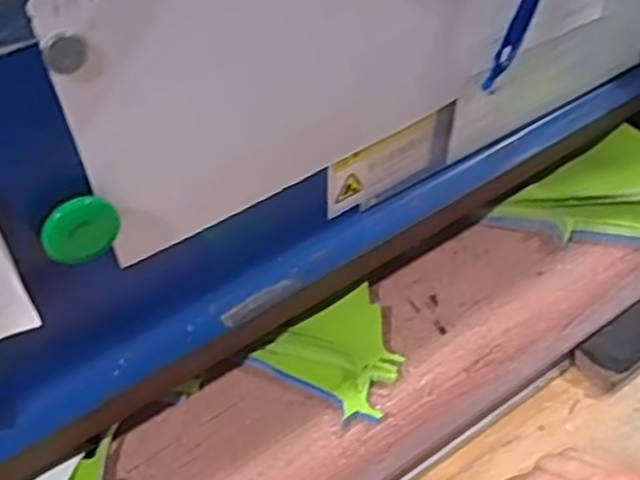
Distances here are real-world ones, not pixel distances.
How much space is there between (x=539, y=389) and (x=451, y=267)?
0.124 metres

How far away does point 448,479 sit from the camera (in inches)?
19.64

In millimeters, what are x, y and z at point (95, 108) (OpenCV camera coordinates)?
(-100, -56, 340)

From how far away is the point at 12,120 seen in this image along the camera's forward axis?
32.9 centimetres

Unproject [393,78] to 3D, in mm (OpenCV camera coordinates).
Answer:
(46, -95, 464)

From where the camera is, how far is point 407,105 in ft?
1.599

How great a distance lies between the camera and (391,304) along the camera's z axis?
578 mm

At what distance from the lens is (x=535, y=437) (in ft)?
1.733

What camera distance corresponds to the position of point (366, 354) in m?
0.521

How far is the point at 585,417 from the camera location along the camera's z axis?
0.537m

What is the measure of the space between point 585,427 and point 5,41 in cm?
45.7

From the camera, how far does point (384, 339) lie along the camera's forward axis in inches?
21.30

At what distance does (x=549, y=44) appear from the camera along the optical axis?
21.39 inches

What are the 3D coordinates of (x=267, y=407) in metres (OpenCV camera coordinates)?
(-0.038, 0.124, 0.512)
